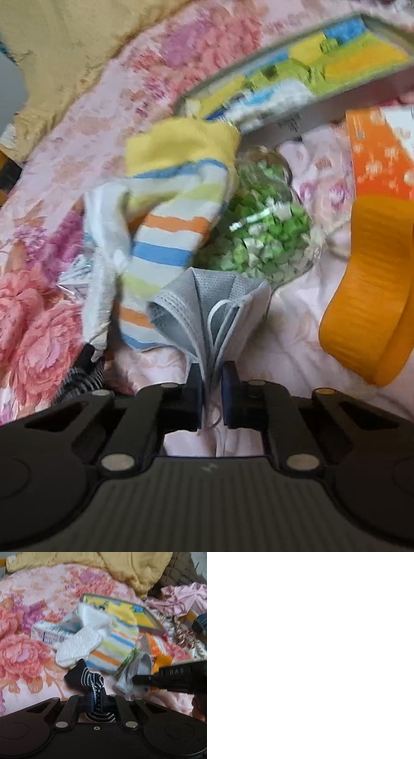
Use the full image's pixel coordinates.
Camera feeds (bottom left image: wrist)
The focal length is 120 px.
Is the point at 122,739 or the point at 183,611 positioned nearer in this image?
the point at 122,739

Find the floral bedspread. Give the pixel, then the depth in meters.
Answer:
(8,650), 0.180 meters

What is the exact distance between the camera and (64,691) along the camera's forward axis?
184 millimetres

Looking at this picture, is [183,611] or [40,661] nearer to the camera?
[40,661]

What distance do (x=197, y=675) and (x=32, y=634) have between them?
0.33 metres

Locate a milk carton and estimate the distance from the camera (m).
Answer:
(46, 635), 0.254 m

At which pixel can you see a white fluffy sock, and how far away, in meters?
(79, 645), 0.220 meters

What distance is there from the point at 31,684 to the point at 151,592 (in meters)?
0.99

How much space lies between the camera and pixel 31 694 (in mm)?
154

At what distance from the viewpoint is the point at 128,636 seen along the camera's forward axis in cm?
25.9

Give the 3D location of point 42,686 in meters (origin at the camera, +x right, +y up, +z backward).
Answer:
(-0.103, -0.053, -0.179)

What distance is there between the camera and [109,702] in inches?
3.96

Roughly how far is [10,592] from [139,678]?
0.42 metres

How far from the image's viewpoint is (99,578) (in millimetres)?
651

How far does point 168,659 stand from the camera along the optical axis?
28.0cm

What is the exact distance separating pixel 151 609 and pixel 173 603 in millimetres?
156

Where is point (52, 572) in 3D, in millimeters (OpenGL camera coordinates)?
(-283, 490, -519)

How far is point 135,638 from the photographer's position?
26.5cm

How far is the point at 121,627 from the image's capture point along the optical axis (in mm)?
279

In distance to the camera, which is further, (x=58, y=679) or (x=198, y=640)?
(x=198, y=640)
